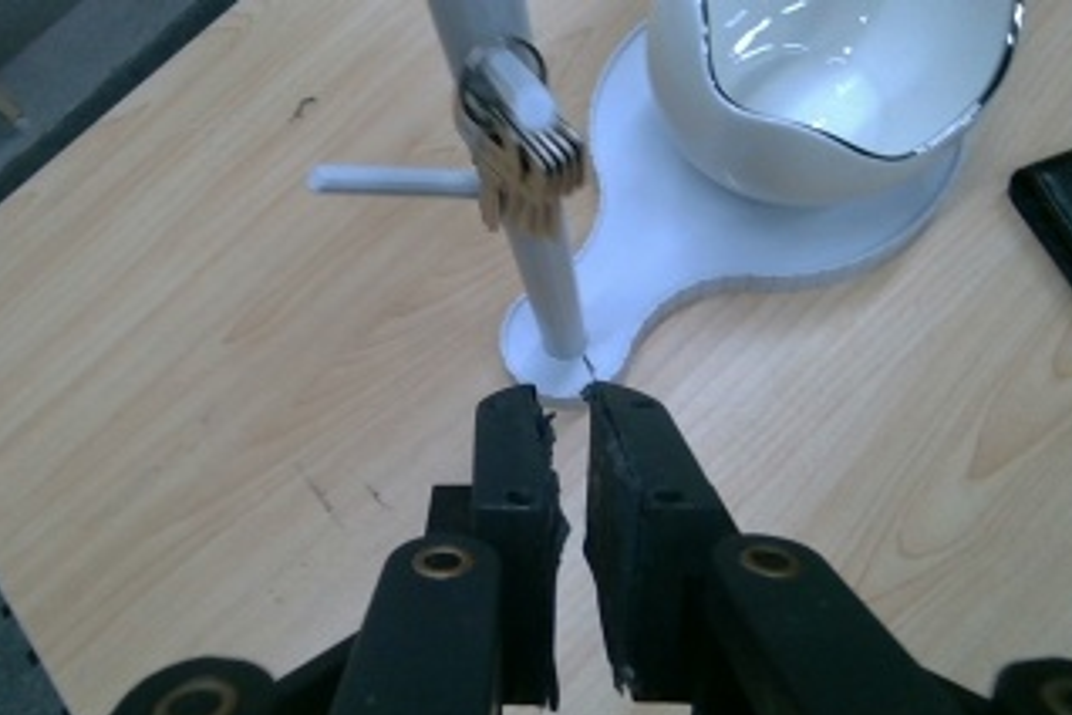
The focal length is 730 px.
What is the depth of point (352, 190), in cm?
19.4
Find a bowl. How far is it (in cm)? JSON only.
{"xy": [824, 92], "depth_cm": 33.5}
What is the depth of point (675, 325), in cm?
33.1
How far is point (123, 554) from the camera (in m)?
0.348
